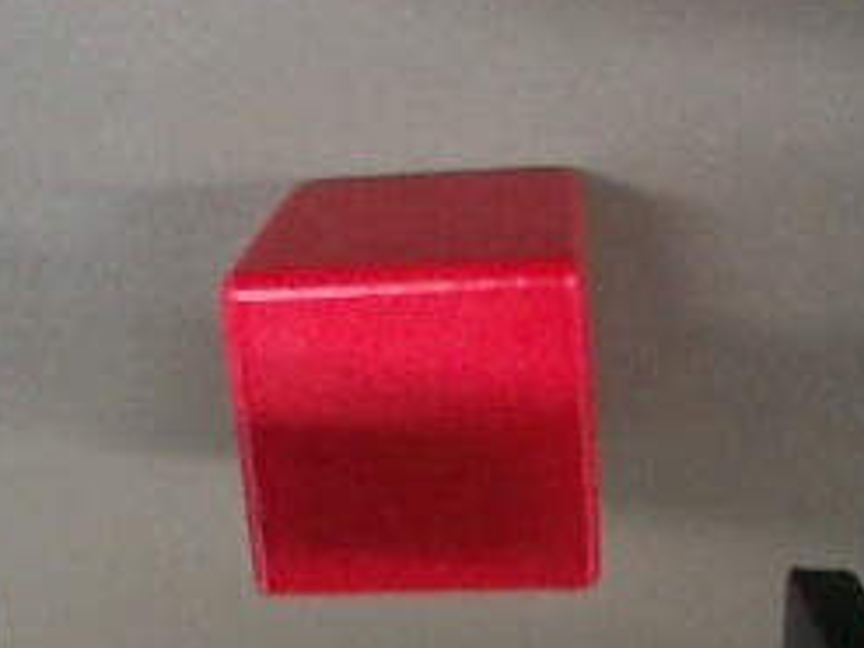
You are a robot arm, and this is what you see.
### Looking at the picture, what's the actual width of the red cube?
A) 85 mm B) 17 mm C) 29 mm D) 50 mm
D

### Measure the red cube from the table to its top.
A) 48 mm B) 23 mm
A

